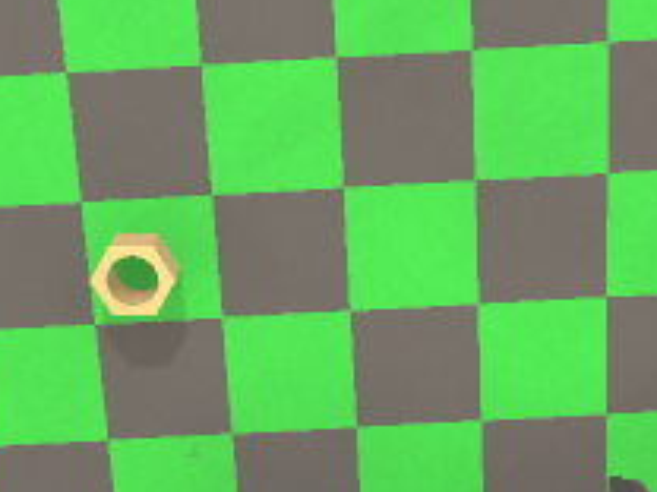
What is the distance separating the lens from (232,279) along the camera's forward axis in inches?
5.37

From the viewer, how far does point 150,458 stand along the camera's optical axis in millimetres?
145

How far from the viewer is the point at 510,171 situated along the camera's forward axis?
132 millimetres

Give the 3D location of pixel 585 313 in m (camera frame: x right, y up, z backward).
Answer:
(0.035, -0.009, -0.138)

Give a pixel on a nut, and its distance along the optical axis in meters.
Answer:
(121,294), 0.134 meters

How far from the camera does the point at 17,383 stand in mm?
141

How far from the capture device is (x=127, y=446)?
0.145m

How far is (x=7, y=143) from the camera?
0.426ft

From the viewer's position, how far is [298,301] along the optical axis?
0.137 meters

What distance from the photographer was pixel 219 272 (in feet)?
0.446
